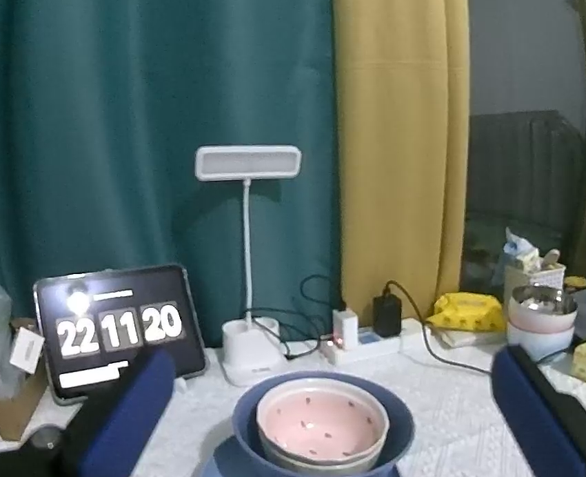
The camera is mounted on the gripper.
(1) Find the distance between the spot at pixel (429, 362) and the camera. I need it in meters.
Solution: 0.654 m.
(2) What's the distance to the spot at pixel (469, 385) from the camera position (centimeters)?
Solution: 56.7 cm.
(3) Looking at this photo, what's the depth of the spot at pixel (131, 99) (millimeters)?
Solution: 611 mm.
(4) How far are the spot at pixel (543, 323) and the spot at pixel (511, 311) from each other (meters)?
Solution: 0.065 m.
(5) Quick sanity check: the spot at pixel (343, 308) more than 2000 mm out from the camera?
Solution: Nope.
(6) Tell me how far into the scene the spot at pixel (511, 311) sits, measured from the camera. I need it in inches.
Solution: 24.0 in.
